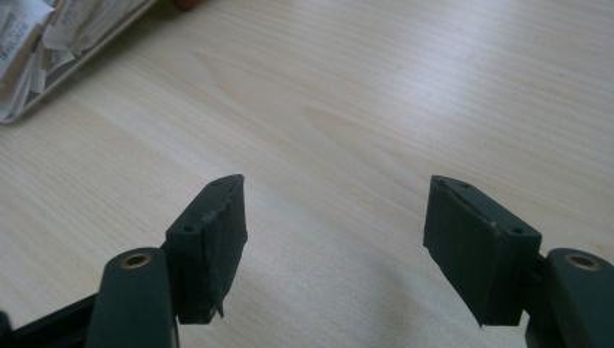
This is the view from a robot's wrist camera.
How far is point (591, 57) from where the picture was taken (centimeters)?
21.0
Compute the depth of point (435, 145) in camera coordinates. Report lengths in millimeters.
162
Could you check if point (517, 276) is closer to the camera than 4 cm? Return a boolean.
False
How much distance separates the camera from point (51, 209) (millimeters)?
136
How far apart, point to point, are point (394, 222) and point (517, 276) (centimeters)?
7.1
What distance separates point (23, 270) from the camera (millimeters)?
121
